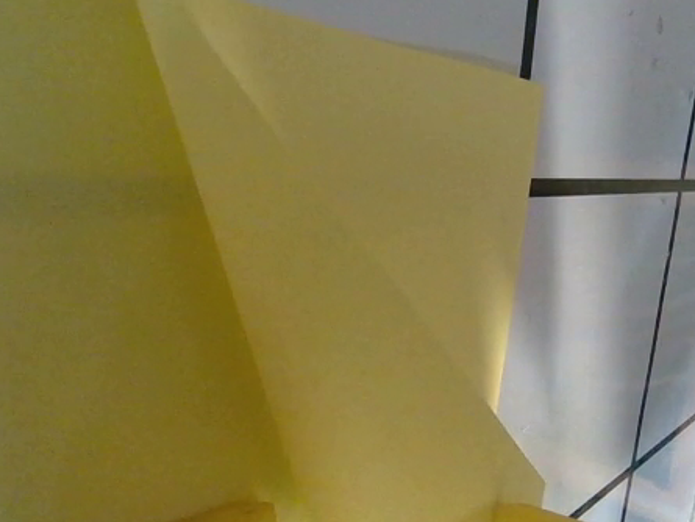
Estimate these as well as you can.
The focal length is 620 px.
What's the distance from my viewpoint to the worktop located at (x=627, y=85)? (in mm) ~154 mm
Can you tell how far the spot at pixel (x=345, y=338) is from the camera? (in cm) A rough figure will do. ~9 cm
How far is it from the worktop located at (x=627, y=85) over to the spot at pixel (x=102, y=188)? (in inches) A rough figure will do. ~5 in
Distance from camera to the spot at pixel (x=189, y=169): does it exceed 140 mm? no
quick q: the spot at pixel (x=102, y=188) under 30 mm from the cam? no
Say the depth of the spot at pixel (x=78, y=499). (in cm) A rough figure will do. ~7 cm
